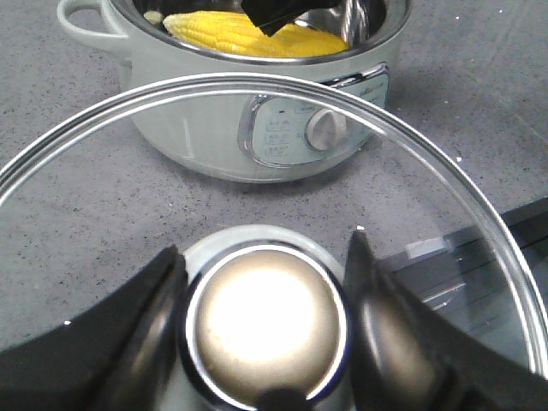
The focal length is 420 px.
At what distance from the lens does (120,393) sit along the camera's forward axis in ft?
0.241

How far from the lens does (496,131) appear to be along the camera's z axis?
0.444 meters

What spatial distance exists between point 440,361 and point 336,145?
0.247 m

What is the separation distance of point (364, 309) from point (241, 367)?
0.105 feet

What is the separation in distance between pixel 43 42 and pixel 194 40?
22.5cm

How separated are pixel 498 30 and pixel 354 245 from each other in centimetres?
59.1

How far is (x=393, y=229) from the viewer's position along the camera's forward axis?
1.154 feet

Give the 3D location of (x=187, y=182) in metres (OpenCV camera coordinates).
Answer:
(-0.077, -0.003, 0.368)

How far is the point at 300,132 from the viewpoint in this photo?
0.968 ft

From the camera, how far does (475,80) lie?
0.502 meters

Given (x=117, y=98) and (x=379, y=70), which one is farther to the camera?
(x=379, y=70)

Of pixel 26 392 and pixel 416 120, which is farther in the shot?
pixel 416 120

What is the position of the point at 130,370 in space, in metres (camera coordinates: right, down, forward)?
(-0.026, 0.034, 0.078)

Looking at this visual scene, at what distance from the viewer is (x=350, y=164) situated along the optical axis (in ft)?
1.304

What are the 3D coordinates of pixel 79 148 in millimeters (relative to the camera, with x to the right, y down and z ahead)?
(-178, -35, 384)

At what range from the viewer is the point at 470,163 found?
410 mm

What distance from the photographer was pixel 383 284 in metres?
0.099

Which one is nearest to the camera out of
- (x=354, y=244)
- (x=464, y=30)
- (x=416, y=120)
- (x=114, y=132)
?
(x=354, y=244)

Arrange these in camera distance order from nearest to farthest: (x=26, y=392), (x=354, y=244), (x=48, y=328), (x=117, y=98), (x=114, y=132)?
(x=26, y=392), (x=354, y=244), (x=117, y=98), (x=48, y=328), (x=114, y=132)

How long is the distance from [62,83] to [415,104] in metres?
0.377

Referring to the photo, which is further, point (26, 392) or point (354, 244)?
point (354, 244)

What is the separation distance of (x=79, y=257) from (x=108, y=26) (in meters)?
0.169

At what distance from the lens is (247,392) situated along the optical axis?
9.1 centimetres
